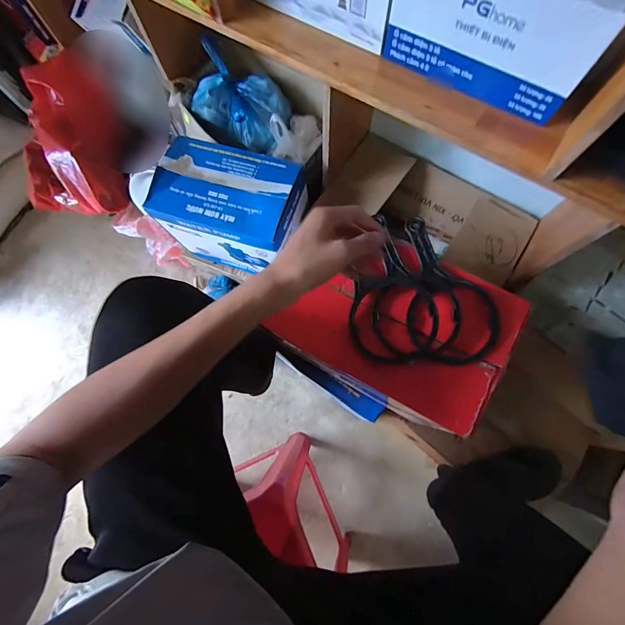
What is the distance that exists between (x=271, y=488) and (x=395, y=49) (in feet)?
2.578

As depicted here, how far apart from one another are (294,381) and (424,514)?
20.66 inches

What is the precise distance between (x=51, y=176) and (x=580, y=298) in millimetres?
1549

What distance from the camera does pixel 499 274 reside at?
0.741 meters

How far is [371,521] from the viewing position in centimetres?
92.4

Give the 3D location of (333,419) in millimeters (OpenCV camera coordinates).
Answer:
(66, 346, 1030)

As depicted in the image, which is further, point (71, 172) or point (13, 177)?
point (13, 177)

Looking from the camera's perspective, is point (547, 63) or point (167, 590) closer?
point (167, 590)

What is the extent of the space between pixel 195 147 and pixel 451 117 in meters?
0.538

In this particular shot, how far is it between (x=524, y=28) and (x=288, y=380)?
94.7 centimetres

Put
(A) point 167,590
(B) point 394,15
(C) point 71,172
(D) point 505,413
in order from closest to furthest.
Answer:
1. (A) point 167,590
2. (B) point 394,15
3. (D) point 505,413
4. (C) point 71,172

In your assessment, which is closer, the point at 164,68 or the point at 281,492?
the point at 281,492

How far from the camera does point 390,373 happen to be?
488 mm

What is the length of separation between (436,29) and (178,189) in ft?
1.820

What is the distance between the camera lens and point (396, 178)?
0.780 m

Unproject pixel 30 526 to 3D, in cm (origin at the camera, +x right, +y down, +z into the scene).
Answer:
(-20.0, 15.2, 22.7)

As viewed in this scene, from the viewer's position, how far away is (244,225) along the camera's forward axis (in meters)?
0.683

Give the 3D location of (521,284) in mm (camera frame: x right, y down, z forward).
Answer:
(440, -58, 671)

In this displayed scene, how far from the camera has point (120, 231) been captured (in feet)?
3.457

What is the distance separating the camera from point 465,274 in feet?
1.663

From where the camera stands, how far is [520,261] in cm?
72.7

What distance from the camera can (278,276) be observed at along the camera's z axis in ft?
0.978

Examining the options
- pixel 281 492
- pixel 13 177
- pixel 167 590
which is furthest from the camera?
pixel 13 177
